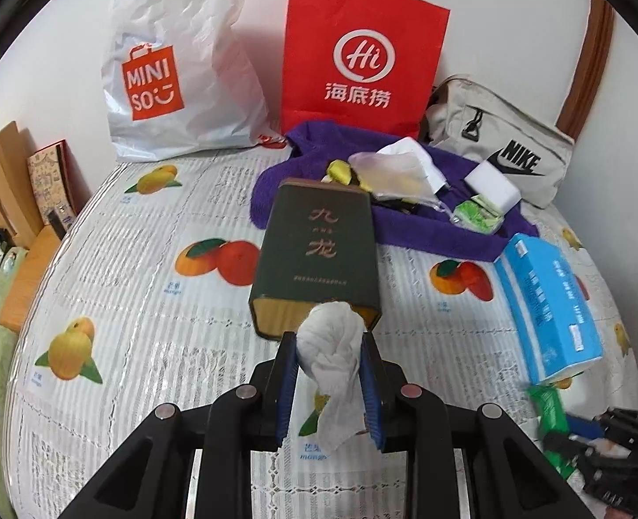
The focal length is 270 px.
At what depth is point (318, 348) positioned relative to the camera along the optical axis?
0.347ft

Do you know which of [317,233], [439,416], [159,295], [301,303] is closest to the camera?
[439,416]

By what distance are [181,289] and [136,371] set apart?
0.081m

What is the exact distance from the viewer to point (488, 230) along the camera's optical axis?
0.918 feet

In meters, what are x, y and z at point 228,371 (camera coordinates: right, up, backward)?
(-0.065, -0.079, -0.173)

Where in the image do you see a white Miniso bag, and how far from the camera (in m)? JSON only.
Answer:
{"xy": [177, 76], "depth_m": 0.230}

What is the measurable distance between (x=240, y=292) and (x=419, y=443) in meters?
0.188

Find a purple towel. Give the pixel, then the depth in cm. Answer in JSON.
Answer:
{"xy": [419, 230], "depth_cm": 25.5}

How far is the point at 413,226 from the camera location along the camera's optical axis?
0.253 meters

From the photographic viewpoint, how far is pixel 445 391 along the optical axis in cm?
17.7

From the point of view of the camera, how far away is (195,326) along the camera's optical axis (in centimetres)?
19.2

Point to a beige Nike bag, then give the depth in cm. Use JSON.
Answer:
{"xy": [508, 155], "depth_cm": 36.5}

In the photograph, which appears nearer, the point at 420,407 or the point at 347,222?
the point at 420,407

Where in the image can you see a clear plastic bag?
(388, 172)

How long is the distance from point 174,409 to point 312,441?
0.117 meters

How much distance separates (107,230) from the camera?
244mm

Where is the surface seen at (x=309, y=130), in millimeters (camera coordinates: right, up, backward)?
(-15, 194, -373)

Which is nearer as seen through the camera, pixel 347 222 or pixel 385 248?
pixel 347 222

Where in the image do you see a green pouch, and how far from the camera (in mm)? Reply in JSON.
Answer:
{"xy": [478, 214], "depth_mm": 286}

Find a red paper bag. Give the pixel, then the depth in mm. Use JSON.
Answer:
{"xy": [362, 53], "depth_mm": 295}

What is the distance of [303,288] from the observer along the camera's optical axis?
15.3 cm

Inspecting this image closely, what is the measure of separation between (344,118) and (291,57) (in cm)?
12.7

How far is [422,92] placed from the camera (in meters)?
0.331
